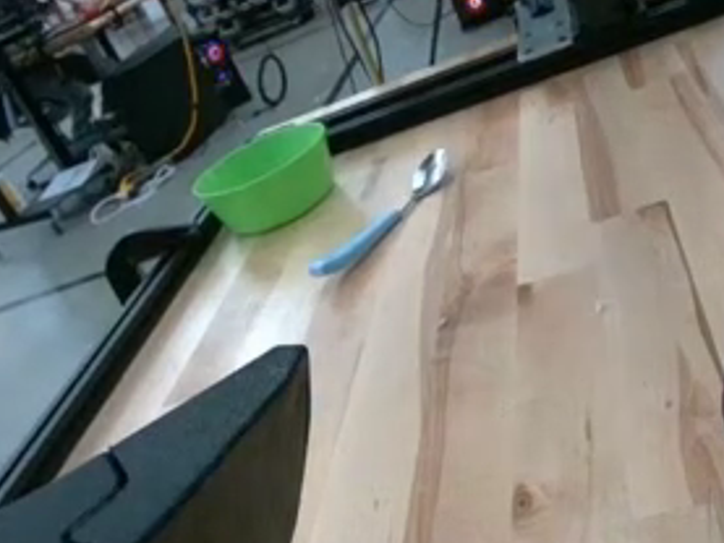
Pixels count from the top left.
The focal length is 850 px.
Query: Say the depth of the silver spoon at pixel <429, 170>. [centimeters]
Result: 64.2 cm
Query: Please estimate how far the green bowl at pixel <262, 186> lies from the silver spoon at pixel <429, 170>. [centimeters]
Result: 14.0 cm
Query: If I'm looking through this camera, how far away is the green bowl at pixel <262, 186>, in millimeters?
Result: 679 mm
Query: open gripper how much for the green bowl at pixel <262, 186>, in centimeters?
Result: 10.7 cm
